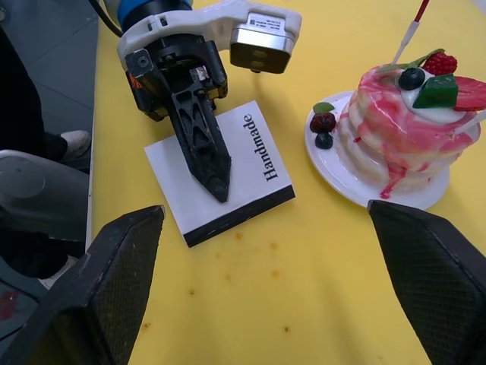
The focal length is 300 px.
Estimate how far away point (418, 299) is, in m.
0.076
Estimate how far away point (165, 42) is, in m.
0.178
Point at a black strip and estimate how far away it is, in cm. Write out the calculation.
Position in the image: (269, 201)
Edges: (186, 241), (292, 190)
Apparent span = √((292 - 186)² + (241 - 190)²) = 118 px
Physical span ≈ 8.4 cm
Depth = focal length · physical span / apparent span = 300 · 8.4 / 118 = 21.4 cm
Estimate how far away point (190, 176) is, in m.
0.202
